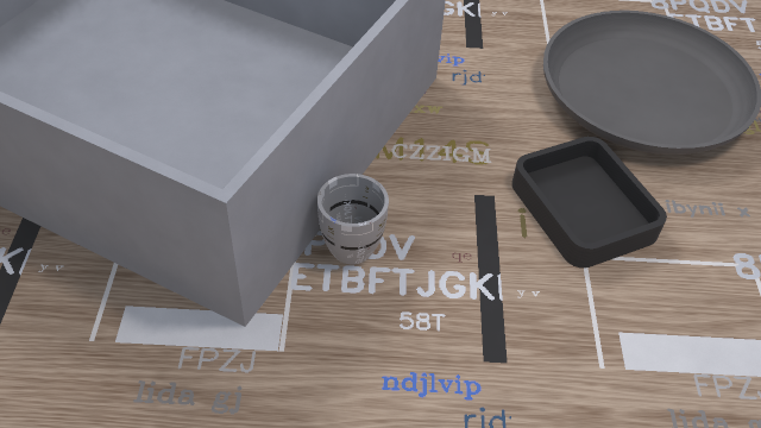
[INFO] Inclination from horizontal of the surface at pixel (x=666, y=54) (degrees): 0
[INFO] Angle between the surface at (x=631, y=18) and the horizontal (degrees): 65
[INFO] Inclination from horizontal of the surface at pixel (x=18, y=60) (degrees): 0
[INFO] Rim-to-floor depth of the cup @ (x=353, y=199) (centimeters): 5
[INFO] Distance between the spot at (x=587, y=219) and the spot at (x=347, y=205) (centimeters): 18
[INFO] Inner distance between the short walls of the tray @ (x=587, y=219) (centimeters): 9
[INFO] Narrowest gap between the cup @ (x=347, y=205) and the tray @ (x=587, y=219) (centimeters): 12
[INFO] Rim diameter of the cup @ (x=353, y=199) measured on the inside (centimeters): 4
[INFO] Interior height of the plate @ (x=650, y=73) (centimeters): 2
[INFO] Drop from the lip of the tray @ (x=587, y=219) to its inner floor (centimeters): 2
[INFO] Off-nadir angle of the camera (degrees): 41
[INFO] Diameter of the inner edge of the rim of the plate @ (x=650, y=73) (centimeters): 18
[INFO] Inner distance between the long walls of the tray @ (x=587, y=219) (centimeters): 7
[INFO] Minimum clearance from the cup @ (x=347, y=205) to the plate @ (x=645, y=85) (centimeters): 20
